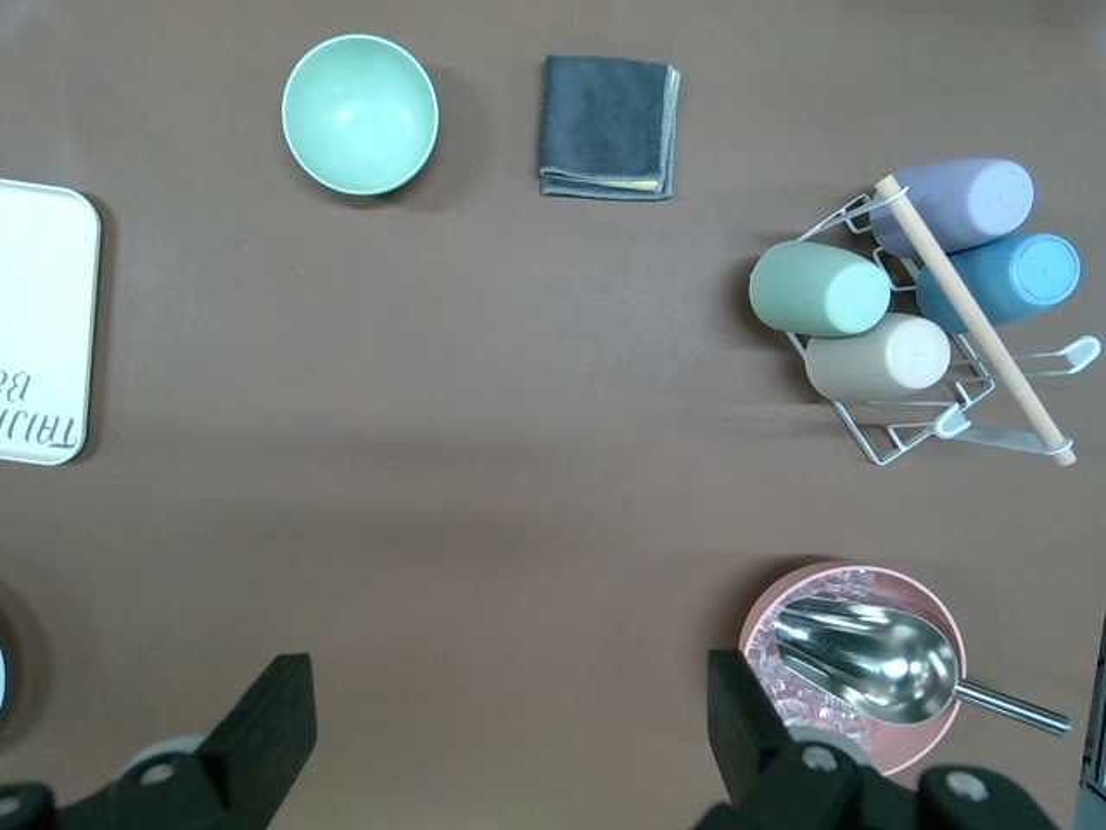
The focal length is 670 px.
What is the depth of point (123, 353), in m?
0.647
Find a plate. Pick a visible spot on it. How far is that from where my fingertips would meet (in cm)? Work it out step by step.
Where the fingertips would meet: pixel (512, 661), depth: about 16.4 cm
Plate: pixel (47, 223), depth: about 63.1 cm
Forward = object depth - fingertip depth = 63.1 - 16.4 = 46.7 cm
Right of the fingertips: about -47.5 cm
Down from the fingertips: about -24.5 cm
Distance = sqrt(forward^2 + right^2 + down^2) = sqrt(46.7^2 + (-47.5)^2 + (-24.5)^2) = 71.0 cm
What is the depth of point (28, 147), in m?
0.630
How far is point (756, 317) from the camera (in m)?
0.642
